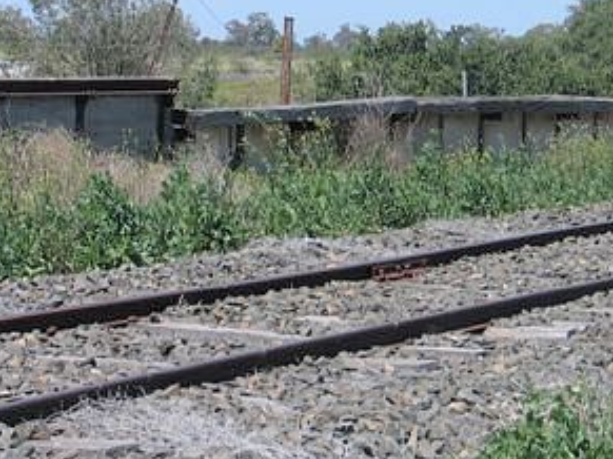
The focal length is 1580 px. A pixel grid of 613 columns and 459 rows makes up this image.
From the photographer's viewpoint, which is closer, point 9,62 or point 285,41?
point 285,41

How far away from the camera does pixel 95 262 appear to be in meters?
14.0

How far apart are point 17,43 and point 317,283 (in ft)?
68.5

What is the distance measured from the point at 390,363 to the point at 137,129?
12454 mm

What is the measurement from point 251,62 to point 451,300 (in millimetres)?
52683

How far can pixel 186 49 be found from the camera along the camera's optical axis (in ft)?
108

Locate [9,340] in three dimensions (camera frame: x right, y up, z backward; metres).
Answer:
(-1.91, -0.71, -10.25)

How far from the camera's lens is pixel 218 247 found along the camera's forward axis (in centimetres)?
1494

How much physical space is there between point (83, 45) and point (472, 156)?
11352 mm

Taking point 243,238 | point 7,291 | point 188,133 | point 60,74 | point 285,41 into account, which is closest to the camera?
point 7,291

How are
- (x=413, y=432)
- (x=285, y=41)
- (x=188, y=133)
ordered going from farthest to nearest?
(x=285, y=41) > (x=188, y=133) > (x=413, y=432)

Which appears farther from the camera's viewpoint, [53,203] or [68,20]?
[68,20]

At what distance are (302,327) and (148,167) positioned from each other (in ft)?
31.8

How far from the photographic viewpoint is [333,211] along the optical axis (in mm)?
17131

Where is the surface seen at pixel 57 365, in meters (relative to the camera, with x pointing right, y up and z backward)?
(-1.48, -0.81, -9.48)

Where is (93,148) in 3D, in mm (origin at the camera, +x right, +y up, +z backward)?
(-2819, 1075, -20944)

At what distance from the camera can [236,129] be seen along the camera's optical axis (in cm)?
2264

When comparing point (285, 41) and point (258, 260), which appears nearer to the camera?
point (258, 260)

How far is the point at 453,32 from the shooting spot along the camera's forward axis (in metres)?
37.8

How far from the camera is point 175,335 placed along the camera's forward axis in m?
10.5

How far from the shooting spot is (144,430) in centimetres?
782

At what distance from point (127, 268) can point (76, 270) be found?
0.73 metres

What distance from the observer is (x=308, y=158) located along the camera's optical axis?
851 inches
